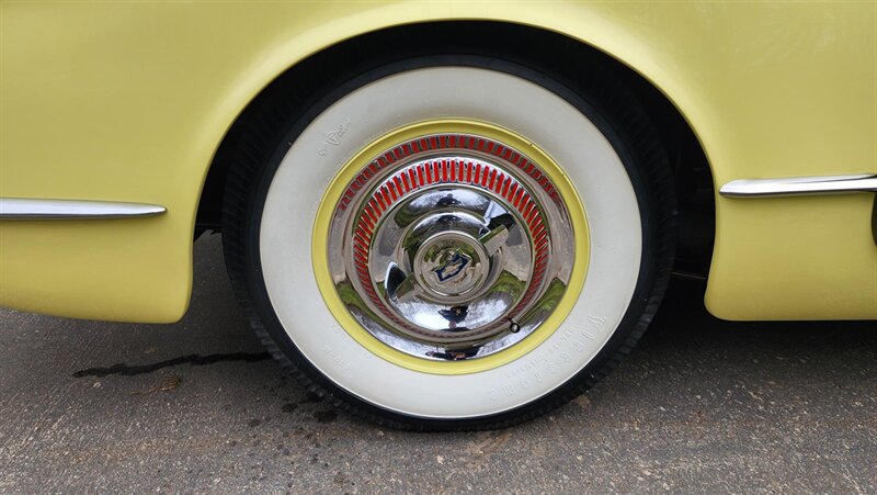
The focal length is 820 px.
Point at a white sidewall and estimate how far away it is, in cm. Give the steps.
Pixel: (424, 107)
Edges: (260, 245), (638, 228)
Size in pixels = sqrt((638 - 260)^2 + (245 - 228)^2) = 378 px
True size ≈ 57.6 cm
Depth = focal length * true size / size in pixels = 820 * 57.6 / 378 = 125.0 cm
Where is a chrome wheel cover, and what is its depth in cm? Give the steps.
Pixel: (450, 247)
Edges: (327, 254), (574, 240)
Size in pixels = sqrt((574 - 327)^2 + (254 - 240)^2) = 247 px
True size ≈ 38.4 cm
Depth = focal length * true size / size in pixels = 820 * 38.4 / 247 = 127.5 cm
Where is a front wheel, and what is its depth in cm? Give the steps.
Pixel: (451, 238)
Edges: (227, 255), (671, 225)
Size in pixels = sqrt((671 - 227)^2 + (255 - 225)^2) = 445 px
True size ≈ 68.5 cm
Depth = focal length * true size / size in pixels = 820 * 68.5 / 445 = 126.2 cm
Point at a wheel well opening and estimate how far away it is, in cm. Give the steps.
Pixel: (507, 43)
Edges: (265, 87), (699, 144)
Size in pixels = sqrt((699 - 265)^2 + (144 - 87)^2) = 438 px
True size ≈ 64.2 cm
Depth = focal length * true size / size in pixels = 820 * 64.2 / 438 = 120.2 cm
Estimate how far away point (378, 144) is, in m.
1.216
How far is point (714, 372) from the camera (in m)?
1.510
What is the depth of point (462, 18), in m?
1.107
